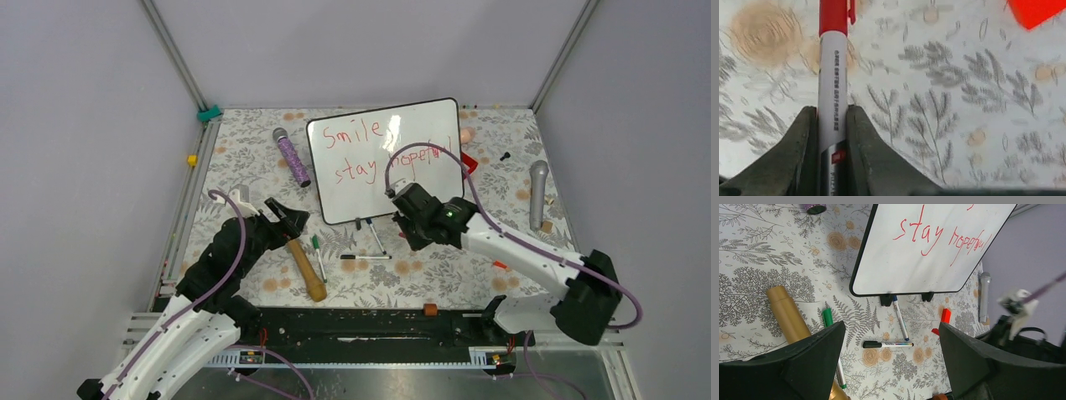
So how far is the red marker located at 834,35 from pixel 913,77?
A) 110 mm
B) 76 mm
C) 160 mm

A

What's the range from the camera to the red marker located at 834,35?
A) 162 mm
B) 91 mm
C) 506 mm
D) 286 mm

A

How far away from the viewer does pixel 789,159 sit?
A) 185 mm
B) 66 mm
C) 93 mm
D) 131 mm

C

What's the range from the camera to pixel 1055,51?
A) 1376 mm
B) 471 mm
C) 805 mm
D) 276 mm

D

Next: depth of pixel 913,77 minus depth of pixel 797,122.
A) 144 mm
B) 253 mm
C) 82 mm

A

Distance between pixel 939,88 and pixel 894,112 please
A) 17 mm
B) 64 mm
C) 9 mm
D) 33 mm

D

